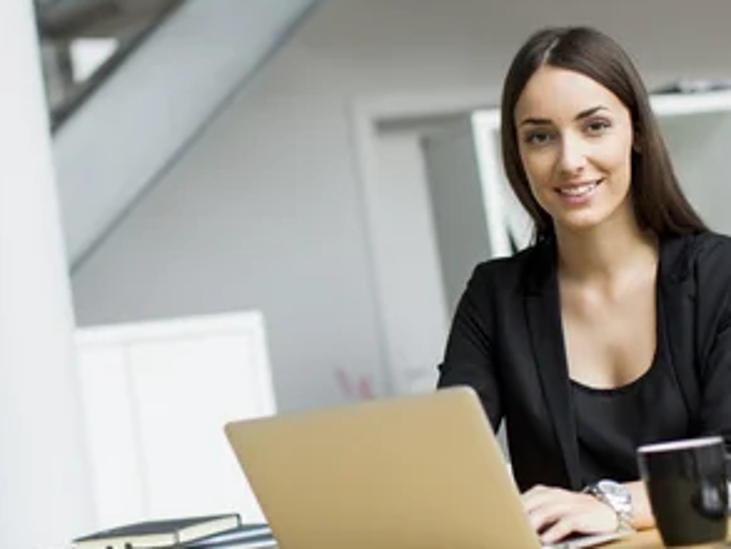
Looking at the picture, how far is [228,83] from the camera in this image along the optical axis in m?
5.25

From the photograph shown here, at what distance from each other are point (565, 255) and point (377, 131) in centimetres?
549

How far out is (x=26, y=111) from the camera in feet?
14.0

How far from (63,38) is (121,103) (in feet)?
0.98

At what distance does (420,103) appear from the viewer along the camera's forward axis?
8117 millimetres

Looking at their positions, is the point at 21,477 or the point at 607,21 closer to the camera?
the point at 21,477

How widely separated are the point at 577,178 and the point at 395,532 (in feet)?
2.36

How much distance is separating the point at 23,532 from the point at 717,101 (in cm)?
246

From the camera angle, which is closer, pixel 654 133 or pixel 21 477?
pixel 654 133

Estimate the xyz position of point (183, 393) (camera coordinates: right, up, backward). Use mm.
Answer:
(-434, -283, -4958)

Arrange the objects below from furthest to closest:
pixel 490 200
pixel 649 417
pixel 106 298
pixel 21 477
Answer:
pixel 106 298
pixel 490 200
pixel 21 477
pixel 649 417

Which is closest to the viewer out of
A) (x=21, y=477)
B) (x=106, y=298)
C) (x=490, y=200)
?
(x=21, y=477)

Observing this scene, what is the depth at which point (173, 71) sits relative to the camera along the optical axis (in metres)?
5.19

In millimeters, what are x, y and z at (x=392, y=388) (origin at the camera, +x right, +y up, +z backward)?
(103, -431, -7940)

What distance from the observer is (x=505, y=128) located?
8.72 feet

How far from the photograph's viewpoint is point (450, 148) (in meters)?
5.79

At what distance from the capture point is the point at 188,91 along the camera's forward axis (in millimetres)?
5178

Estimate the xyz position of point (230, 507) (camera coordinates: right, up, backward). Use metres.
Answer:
(-0.33, -0.56, -5.04)

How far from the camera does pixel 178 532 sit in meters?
2.58

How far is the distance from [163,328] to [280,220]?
287cm

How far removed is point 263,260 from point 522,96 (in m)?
5.17

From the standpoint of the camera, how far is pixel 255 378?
5.05 meters

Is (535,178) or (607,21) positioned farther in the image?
(607,21)
